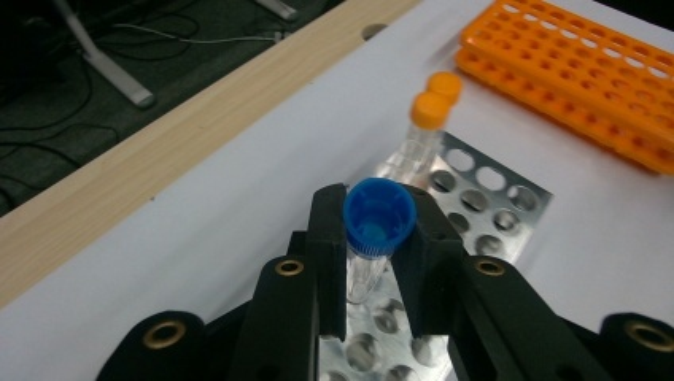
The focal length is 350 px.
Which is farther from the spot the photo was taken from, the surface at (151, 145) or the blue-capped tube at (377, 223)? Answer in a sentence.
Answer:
The surface at (151, 145) is more distant.
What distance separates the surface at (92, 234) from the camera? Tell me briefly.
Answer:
Maybe 30.1 cm.
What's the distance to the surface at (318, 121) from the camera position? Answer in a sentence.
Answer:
That's 34.9 cm.
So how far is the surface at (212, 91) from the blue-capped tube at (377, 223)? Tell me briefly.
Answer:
Somewhere around 35.9 cm.
